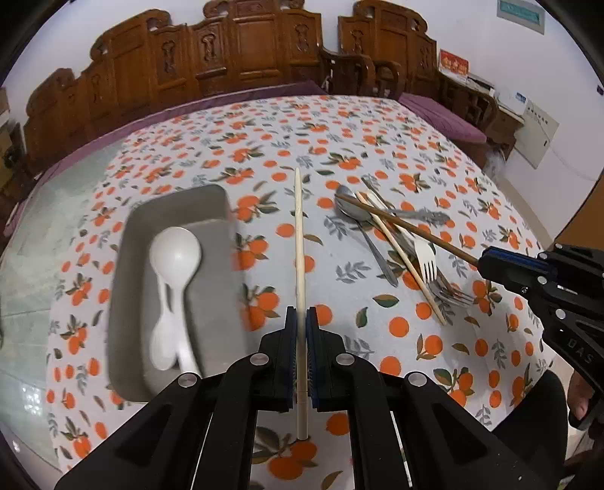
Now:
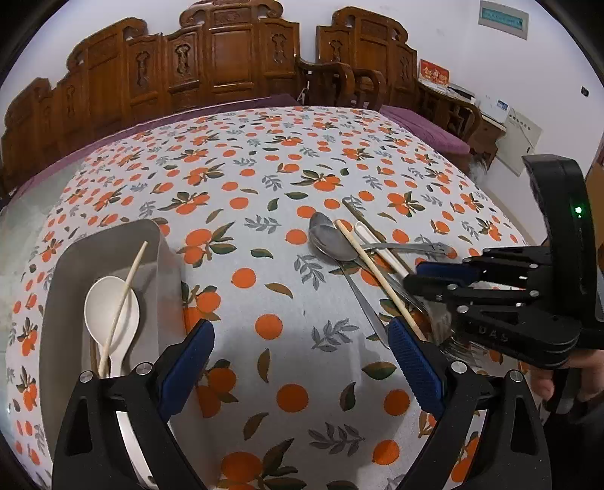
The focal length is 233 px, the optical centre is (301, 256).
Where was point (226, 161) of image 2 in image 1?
[265, 144]
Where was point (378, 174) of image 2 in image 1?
[392, 158]
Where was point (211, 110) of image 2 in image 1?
[239, 96]
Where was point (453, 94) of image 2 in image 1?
[472, 84]
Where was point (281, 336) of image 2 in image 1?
[314, 270]
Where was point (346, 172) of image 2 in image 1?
[365, 155]
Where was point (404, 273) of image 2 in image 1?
[407, 234]
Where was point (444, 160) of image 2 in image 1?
[455, 148]
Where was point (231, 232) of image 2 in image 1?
[274, 198]
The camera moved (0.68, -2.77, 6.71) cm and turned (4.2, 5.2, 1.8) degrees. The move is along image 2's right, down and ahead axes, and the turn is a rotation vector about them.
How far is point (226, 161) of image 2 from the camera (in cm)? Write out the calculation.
Same point in image 1: (265, 144)
Lens distortion: too large to triangulate
Depth by eye ≈ 31.4 cm
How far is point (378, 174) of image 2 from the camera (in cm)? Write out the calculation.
Same point in image 1: (392, 158)
Lens distortion: too large to triangulate
Depth by eye ≈ 32.3 cm
